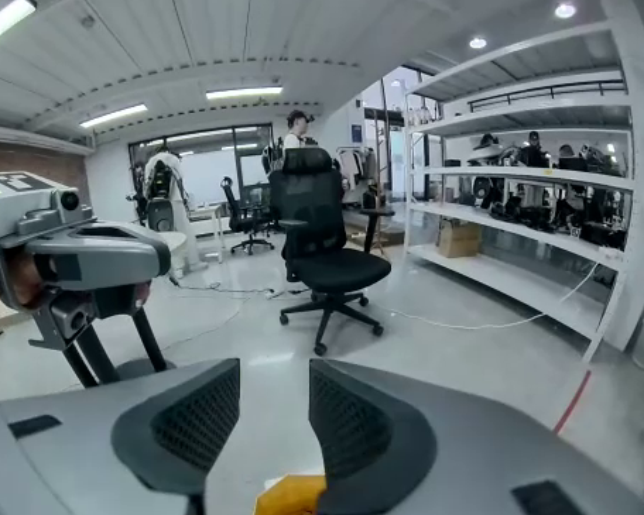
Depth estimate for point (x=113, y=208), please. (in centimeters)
Roughly 349.5cm
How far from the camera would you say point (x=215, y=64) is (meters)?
Roughly 2.253m
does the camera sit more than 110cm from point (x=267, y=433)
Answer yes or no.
No
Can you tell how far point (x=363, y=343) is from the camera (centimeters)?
Roughly 130.6cm
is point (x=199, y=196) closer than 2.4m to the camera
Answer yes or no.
No
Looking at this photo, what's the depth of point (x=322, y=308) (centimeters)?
Roughly 142.6cm
